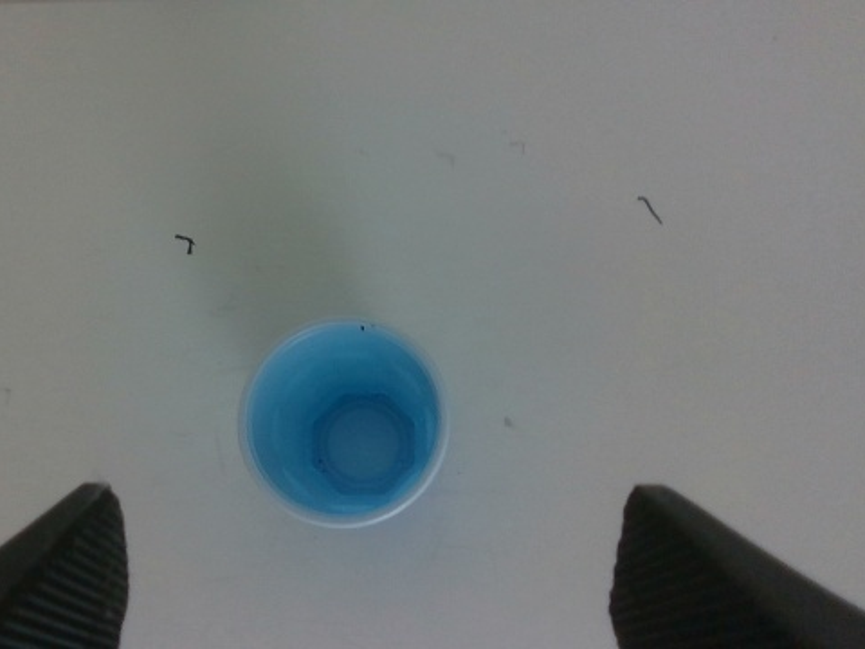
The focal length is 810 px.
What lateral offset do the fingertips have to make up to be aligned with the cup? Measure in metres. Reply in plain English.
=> Lining my fingers up with the cup takes a sideways move of 0.002 m to the left.
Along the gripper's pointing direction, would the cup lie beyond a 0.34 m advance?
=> No.
